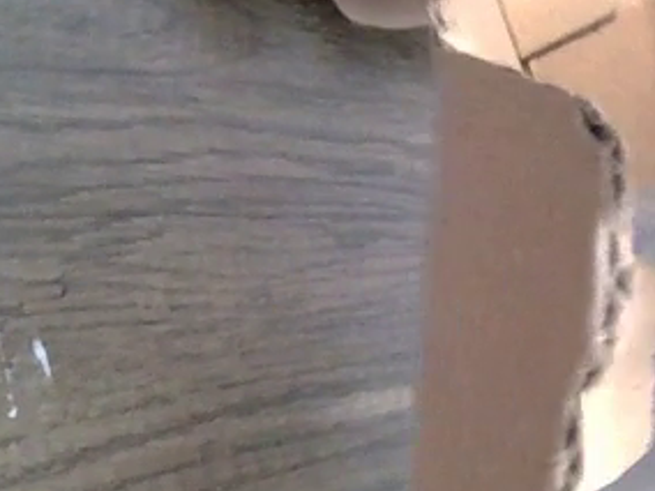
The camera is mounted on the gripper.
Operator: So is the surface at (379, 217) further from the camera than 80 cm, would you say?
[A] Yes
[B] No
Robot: B
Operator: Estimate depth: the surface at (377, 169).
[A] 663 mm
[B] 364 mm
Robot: B
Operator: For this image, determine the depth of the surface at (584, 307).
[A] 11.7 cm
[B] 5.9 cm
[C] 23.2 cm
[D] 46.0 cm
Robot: B
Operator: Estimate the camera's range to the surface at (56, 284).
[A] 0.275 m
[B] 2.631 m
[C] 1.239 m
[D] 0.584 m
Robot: A
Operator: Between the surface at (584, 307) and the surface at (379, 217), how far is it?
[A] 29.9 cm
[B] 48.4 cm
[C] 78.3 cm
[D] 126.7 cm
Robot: A
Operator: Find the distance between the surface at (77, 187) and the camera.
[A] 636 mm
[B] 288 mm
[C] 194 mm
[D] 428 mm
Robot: B
